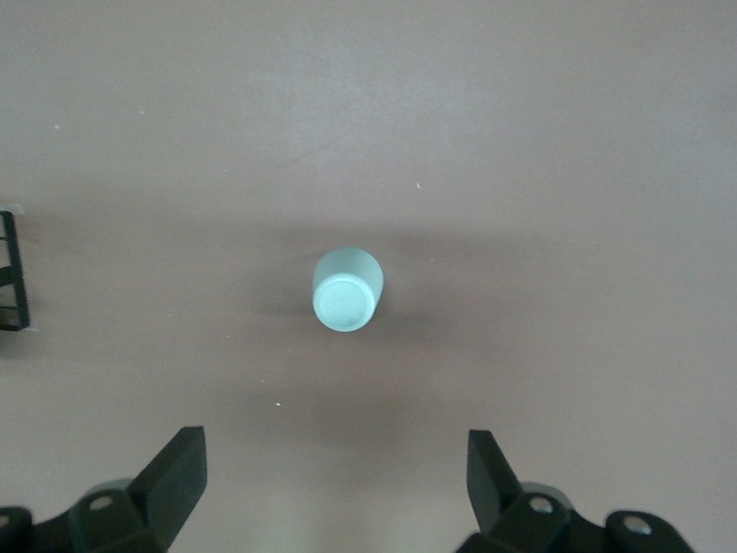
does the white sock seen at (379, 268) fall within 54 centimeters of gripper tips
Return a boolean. I can't answer that: there isn't a white sock in the photo.
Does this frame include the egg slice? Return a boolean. False
